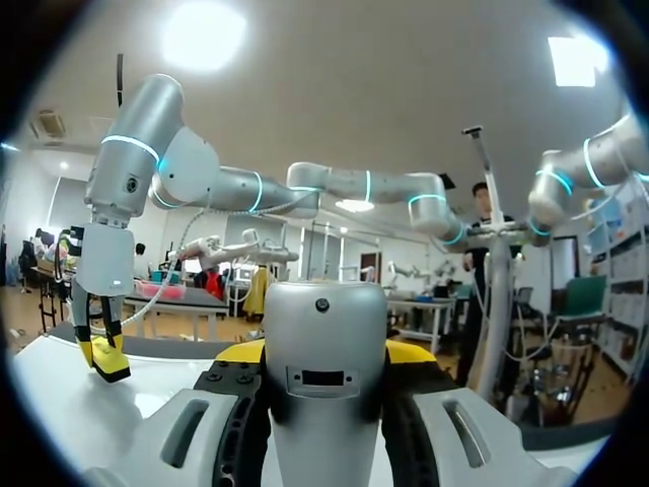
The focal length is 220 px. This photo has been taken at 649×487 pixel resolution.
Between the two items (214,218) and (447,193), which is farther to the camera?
(214,218)

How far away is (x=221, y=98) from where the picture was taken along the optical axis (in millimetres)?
1600

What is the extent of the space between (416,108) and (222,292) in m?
4.152

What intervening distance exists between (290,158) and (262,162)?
19.14 inches

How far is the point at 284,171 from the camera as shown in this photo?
3.279 meters

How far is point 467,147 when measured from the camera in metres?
2.016

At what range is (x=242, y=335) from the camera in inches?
109.49

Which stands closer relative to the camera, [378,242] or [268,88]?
[268,88]

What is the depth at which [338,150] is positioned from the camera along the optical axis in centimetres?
262.8

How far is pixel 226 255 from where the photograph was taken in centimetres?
135.4

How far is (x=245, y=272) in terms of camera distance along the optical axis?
166.99 inches

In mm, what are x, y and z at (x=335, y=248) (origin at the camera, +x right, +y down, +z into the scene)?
(129, -73, 5141)

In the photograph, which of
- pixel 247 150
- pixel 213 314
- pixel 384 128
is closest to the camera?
pixel 213 314

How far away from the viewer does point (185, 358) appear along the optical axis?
337 mm

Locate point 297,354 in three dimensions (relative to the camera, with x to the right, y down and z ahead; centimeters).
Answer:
(-1.2, 3.7, 7.1)

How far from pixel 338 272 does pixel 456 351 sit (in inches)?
128.09

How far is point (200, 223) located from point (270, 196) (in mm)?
4377
